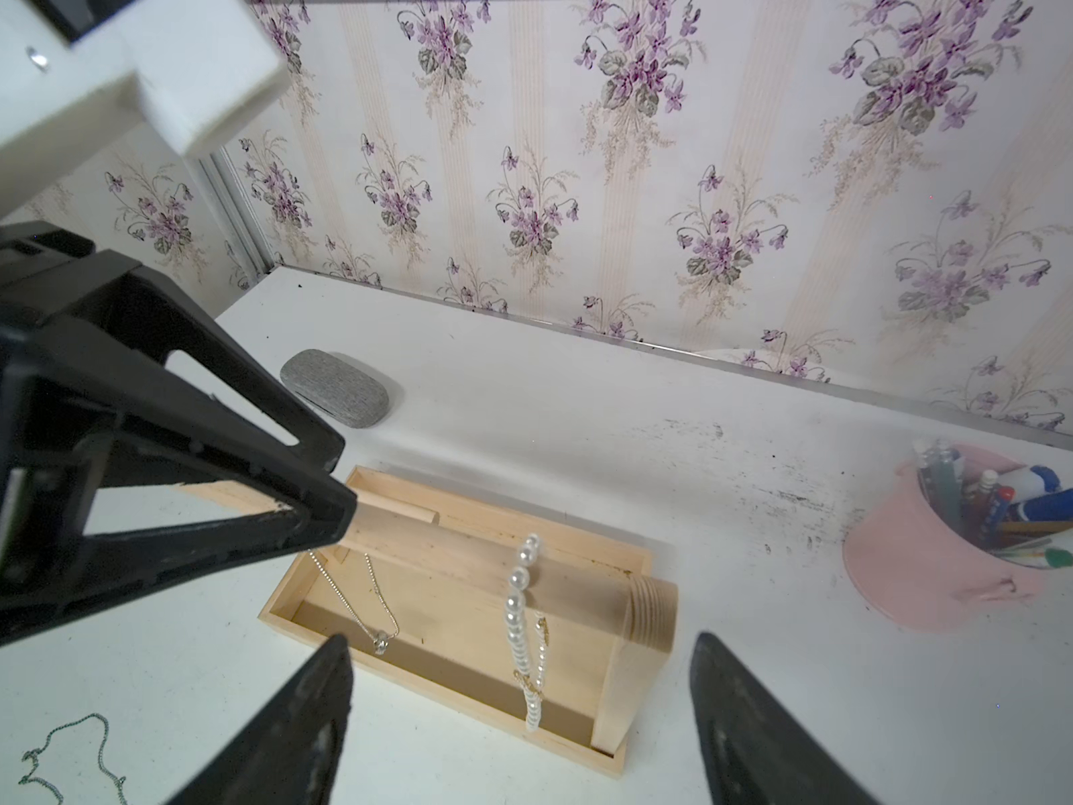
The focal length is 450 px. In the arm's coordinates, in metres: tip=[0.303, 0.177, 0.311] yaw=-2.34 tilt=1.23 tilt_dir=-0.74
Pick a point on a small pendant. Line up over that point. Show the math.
Small pendant: at (380, 642)
Where the gripper would land: (544, 802)
Error right in the image: about -0.136 m
Error up in the image: about 0.098 m
Image right, in the arm's axes = (cos(yaw), sin(yaw)) = (cos(-2.34), sin(-2.34)) = (-0.696, -0.718)
Image up, in the arm's axes = (-sin(yaw), cos(yaw)) = (0.718, -0.696)
Move = error right * image right + error up * image up = -0.136 * (-0.696, -0.718) + 0.098 * (0.718, -0.696) = (0.165, 0.029) m
Target = tip + move = (0.303, 0.177) + (0.165, 0.029) = (0.468, 0.206) m
Length of the move = sqrt(0.165^2 + 0.029^2) = 0.168 m
Lined up before the move (within 0.02 m)? 0.168 >= 0.02, so no
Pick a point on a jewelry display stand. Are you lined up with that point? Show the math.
Jewelry display stand: at (442, 687)
Where the gripper would land: (544, 802)
Error right in the image: about -0.072 m
Error up in the image: about 0.058 m
Image right, in the arm's axes = (cos(yaw), sin(yaw)) = (cos(-2.34), sin(-2.34)) = (-0.696, -0.718)
Image up, in the arm's axes = (-sin(yaw), cos(yaw)) = (0.718, -0.696)
Move = error right * image right + error up * image up = -0.072 * (-0.696, -0.718) + 0.058 * (0.718, -0.696) = (0.092, 0.011) m
Target = tip + move = (0.303, 0.177) + (0.092, 0.011) = (0.395, 0.188) m
Length of the move = sqrt(0.092^2 + 0.011^2) = 0.093 m
Lined up (within 0.02 m)? 0.093 >= 0.02, so no
